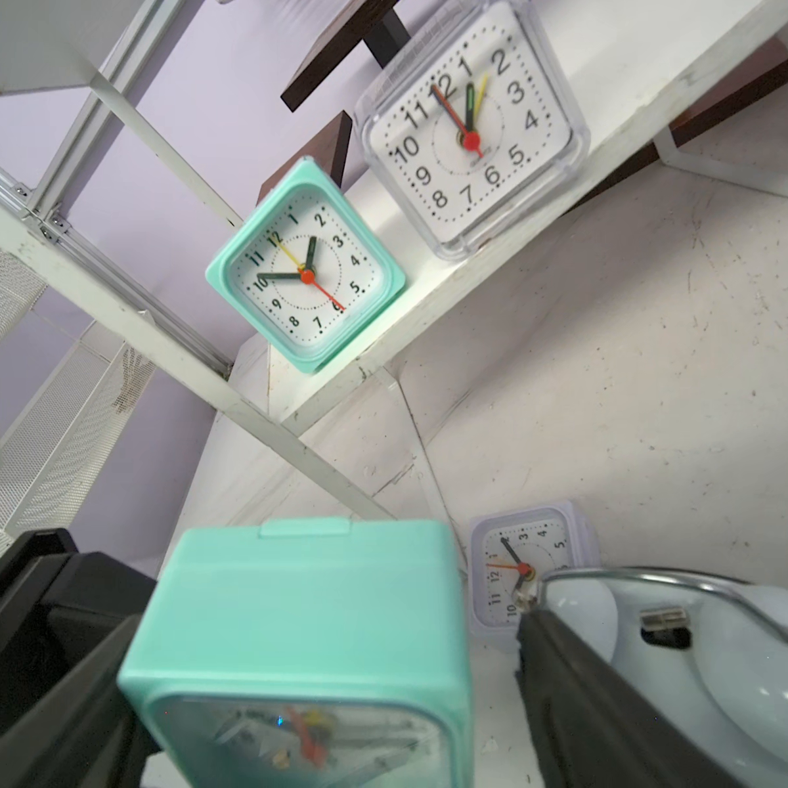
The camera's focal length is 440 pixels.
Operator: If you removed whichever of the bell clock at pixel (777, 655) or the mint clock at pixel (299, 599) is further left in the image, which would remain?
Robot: The bell clock.
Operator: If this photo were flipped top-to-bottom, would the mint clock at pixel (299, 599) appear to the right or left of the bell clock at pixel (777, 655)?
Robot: Left.
